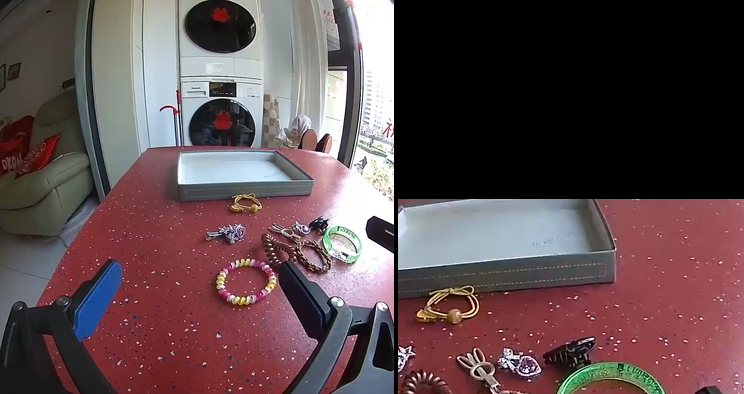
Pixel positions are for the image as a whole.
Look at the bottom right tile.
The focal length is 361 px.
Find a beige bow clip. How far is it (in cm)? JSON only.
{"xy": [480, 370], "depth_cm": 27.2}
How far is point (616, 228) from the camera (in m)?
0.466
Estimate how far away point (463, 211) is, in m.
0.530
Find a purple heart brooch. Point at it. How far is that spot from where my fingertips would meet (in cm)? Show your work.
Where the fingertips would meet: at (539, 387), depth ≈ 12.9 cm
Purple heart brooch: at (522, 364), depth ≈ 26.8 cm
Ahead = object depth - fingertip depth = 26.8 - 12.9 = 13.9 cm
Right of the fingertips ≈ -1.2 cm
Down from the fingertips ≈ 2.1 cm
Straight-line distance = sqrt(ahead^2 + right^2 + down^2) = sqrt(13.9^2 + (-1.2)^2 + 2.1^2) = 14.1 cm
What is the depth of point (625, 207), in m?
0.525
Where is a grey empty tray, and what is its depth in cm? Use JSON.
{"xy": [482, 282], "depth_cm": 35.8}
